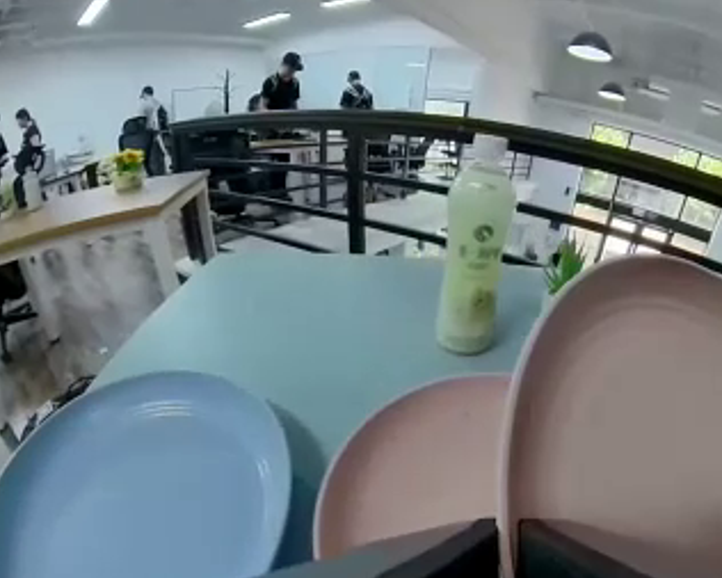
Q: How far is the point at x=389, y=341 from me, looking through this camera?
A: The point at x=389, y=341 sits about 38.4 cm away.
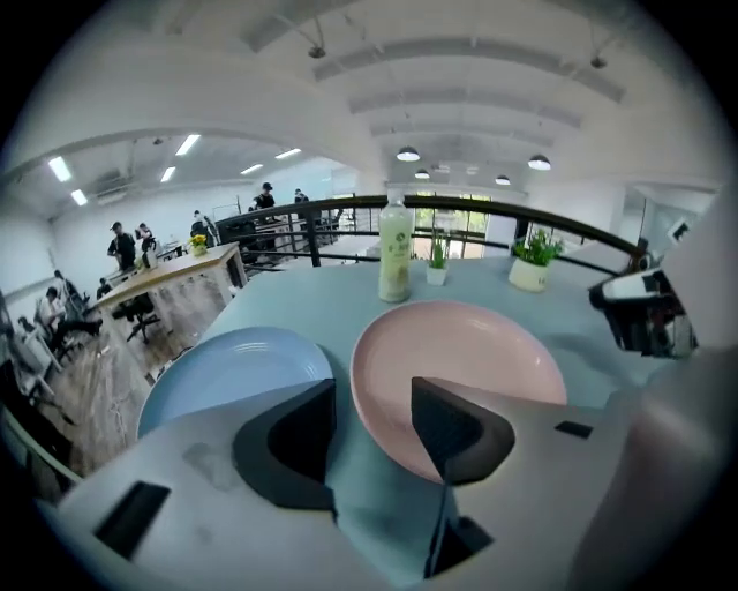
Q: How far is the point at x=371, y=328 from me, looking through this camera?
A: The point at x=371, y=328 sits about 22.9 cm away.
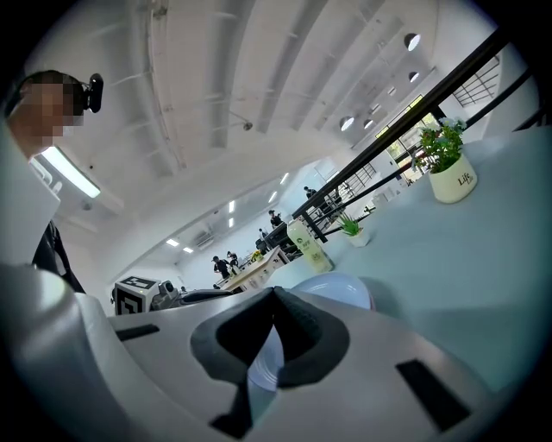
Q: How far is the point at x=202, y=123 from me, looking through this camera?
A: The point at x=202, y=123 sits about 204.5 cm away.
